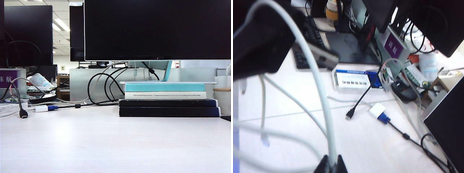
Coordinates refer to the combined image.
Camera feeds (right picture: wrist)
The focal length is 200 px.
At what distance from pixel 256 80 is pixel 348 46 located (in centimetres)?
45.5

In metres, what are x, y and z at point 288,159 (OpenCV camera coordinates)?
(-0.156, 0.191, 0.537)

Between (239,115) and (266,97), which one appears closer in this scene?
(239,115)

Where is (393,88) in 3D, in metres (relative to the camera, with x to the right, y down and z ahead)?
(0.185, 0.010, 0.814)

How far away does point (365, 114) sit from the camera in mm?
710

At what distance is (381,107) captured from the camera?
733mm

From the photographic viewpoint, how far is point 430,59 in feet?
2.737

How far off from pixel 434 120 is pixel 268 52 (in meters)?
0.425

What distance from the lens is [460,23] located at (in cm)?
68.4

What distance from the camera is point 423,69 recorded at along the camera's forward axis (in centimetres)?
84.4

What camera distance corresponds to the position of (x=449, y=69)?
0.874 metres

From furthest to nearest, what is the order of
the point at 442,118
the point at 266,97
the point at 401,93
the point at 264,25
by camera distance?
the point at 401,93, the point at 266,97, the point at 442,118, the point at 264,25

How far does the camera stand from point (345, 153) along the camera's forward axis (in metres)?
0.587

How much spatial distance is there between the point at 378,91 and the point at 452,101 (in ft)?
1.290

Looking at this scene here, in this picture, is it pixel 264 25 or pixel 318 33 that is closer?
pixel 264 25

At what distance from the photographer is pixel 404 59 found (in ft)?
2.675

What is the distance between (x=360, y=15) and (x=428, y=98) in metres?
0.554
